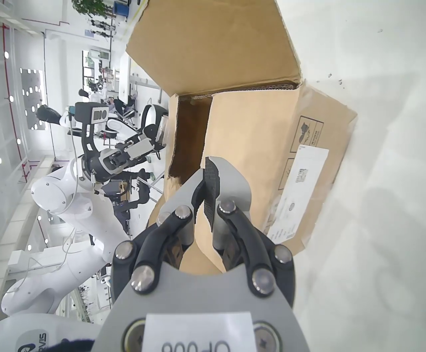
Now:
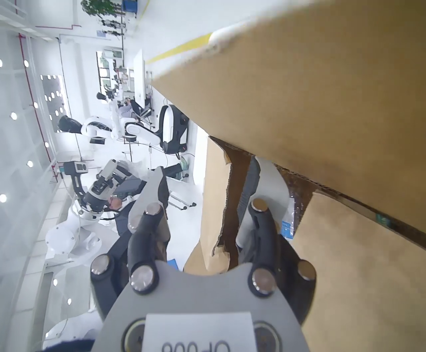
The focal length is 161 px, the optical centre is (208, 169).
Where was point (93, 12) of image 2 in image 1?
[83, 10]
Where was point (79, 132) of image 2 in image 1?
[57, 122]
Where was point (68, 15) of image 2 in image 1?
[57, 11]
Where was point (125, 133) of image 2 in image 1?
[106, 128]
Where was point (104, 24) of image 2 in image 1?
[93, 24]
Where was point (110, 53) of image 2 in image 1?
[97, 53]
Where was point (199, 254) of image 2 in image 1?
[164, 197]
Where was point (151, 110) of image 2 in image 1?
[134, 111]
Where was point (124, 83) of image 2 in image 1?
[108, 83]
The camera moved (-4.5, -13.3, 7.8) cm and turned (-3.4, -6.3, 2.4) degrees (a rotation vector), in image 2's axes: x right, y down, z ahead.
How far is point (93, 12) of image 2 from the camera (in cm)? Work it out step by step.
In image 1: (83, 10)
Lens distortion: too large to triangulate
Estimated depth ≈ 421.0 cm
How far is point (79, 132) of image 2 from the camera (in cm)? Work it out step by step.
In image 1: (57, 122)
Lens distortion: too large to triangulate
Estimated depth ≈ 177.1 cm
